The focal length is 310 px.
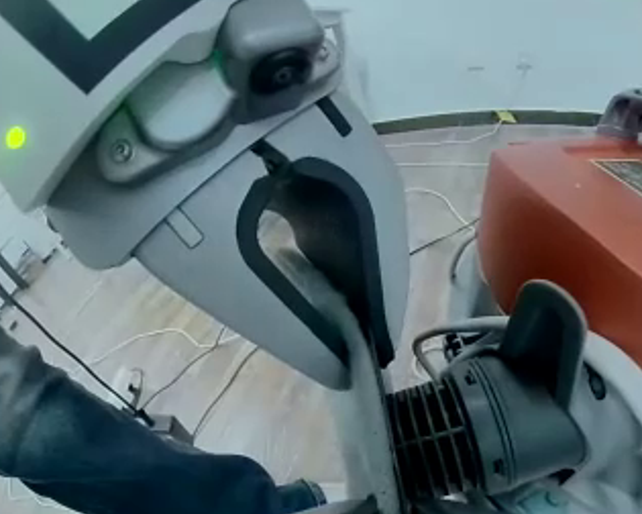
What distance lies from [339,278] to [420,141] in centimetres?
170.6

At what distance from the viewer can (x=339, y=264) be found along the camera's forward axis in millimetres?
146

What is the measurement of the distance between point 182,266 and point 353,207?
0.07 m

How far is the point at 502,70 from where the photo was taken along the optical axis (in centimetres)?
145.1

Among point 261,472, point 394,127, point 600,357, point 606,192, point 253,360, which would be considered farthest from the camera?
point 394,127

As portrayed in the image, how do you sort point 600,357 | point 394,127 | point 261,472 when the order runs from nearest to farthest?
point 600,357 → point 261,472 → point 394,127

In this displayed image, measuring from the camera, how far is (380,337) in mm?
132

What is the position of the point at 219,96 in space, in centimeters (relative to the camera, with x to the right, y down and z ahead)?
(-3.1, -4.7, 9.3)

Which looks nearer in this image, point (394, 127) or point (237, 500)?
point (237, 500)

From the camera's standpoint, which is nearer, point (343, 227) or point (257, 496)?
point (343, 227)

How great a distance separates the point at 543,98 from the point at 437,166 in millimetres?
846

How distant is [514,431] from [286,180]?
5.11 inches

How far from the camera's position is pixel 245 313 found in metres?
0.11

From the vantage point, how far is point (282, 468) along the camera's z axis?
482 mm

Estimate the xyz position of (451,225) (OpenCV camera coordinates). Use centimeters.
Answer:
(39.2, -11.2, 90.8)

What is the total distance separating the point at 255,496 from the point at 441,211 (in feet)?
3.14

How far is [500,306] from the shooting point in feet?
0.49

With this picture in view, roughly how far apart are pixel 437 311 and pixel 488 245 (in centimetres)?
52.7

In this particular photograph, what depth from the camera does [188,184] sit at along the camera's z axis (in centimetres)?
10.0

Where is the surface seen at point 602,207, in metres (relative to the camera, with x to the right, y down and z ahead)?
(0.115, -0.030, 0.100)

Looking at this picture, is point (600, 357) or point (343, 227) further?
point (343, 227)

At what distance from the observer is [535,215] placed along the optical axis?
118mm

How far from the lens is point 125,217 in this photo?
0.305 feet
